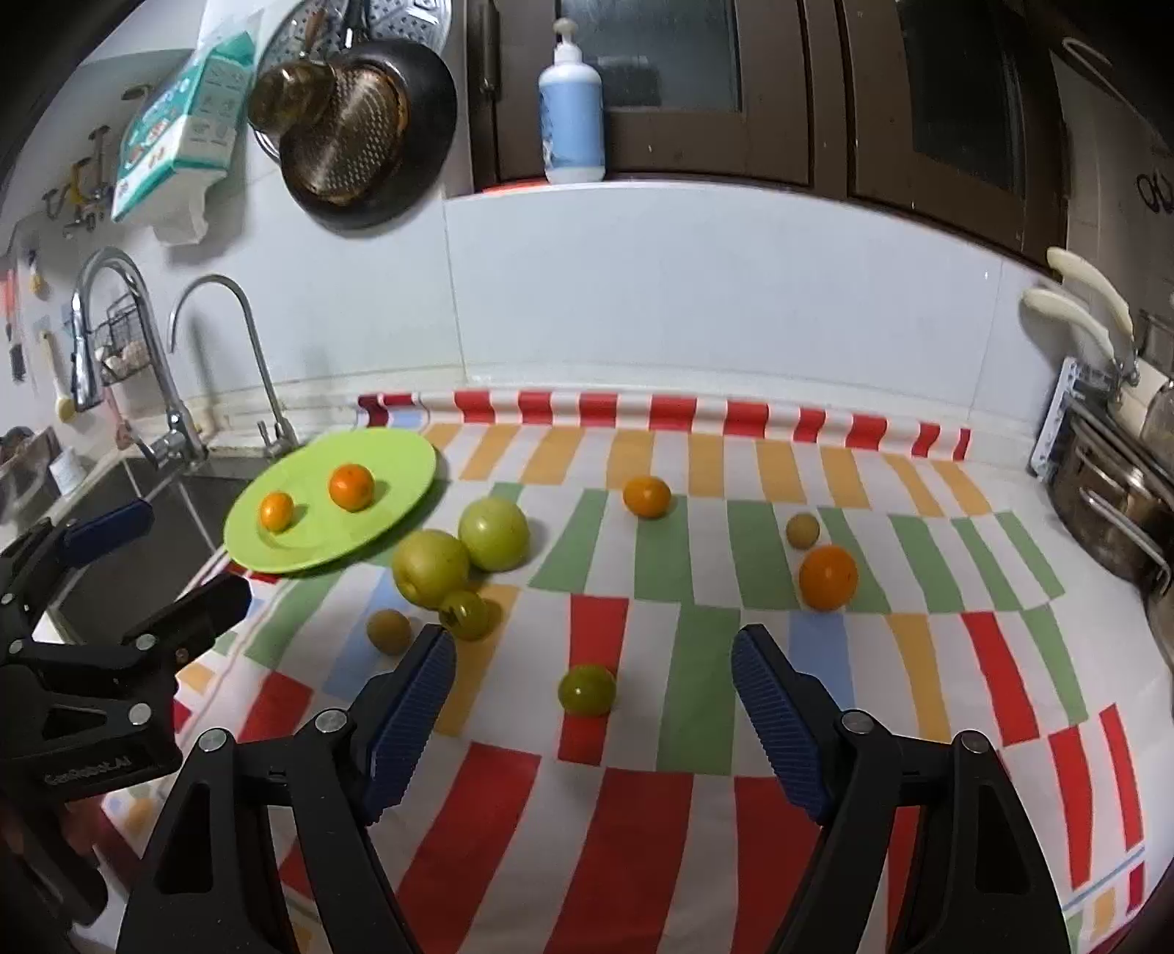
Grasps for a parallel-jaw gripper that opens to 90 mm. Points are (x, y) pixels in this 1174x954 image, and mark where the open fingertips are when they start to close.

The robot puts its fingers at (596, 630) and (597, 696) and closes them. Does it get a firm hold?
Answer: No

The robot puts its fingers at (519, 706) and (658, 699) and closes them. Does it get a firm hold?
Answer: Yes

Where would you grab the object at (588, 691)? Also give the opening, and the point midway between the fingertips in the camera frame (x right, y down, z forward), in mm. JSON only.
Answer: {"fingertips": [[548, 702], [628, 693]], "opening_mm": 41, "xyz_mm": [-2, 98, 214]}

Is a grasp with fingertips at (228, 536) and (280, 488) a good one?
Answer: No

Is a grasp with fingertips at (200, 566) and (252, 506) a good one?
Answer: No

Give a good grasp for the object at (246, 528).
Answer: [[224, 549], [303, 508]]

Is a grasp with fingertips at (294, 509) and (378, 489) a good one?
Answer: No

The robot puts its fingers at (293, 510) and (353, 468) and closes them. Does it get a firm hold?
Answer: No

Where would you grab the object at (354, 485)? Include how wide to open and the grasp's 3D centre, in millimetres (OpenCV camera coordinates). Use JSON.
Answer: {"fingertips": [[323, 525], [388, 479]], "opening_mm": 75, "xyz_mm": [-205, -4, 354]}

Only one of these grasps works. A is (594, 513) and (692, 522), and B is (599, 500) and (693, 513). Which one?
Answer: B

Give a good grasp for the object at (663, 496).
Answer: [[602, 493], [693, 519]]

